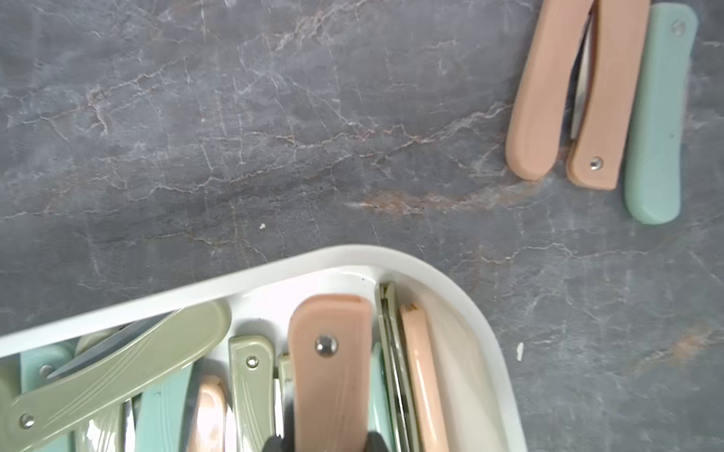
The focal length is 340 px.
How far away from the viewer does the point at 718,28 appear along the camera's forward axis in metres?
0.192

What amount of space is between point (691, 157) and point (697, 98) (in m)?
0.028

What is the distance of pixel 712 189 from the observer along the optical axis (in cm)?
19.5

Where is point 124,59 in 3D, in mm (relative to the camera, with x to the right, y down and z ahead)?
(-120, -78, 157)

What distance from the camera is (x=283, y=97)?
16.8cm

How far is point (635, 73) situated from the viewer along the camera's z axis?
17.8 centimetres

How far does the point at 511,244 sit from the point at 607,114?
7.3cm

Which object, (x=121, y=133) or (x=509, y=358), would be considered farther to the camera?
(x=509, y=358)

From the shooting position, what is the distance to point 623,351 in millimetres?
194

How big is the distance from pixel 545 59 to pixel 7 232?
278 millimetres

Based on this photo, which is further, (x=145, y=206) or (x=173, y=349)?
(x=145, y=206)

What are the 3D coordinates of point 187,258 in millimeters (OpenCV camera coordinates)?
(-90, 15, 166)

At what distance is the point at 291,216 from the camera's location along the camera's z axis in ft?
0.561

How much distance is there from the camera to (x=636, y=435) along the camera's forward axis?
0.197 meters

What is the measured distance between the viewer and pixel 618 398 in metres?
0.195

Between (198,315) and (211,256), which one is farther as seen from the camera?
(211,256)

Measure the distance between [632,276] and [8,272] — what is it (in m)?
0.319

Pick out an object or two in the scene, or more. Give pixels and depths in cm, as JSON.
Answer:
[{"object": "teal knife", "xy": [659, 122], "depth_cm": 18.1}, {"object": "pink fruit knife", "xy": [330, 387], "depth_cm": 8.4}]
